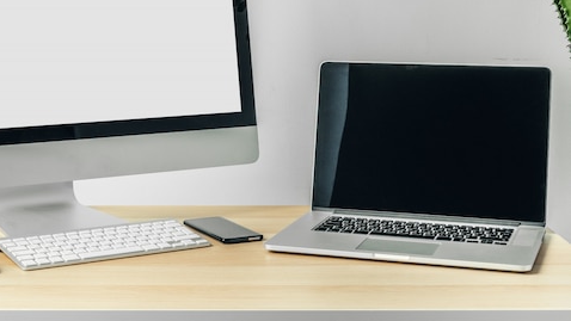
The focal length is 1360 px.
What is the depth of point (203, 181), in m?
2.22
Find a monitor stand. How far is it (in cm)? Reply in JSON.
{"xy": [41, 210], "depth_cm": 196.8}
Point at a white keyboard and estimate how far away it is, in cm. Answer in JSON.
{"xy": [99, 244], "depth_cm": 183.2}
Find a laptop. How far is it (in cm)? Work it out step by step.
Position in the image: (428, 165)
Opposite edges: (265, 244), (547, 146)
Span in the image = √((547 − 265)² + (244 − 146)²) = 299 px
Actual span ≈ 43.4 cm
Distance from the camera = focal length × actual span / span in the image = 1360 × 43.4 / 299 = 197.4 cm
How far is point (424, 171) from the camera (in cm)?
199.3
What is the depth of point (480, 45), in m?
2.19
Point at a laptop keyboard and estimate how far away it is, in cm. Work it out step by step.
Position in the image: (417, 230)
Opposite edges: (319, 223), (510, 235)
Span in the image = √((510 − 319)² + (235 − 223)²) = 191 px
Actual span ≈ 26.7 cm
Distance from the camera = focal length × actual span / span in the image = 1360 × 26.7 / 191 = 190.1 cm
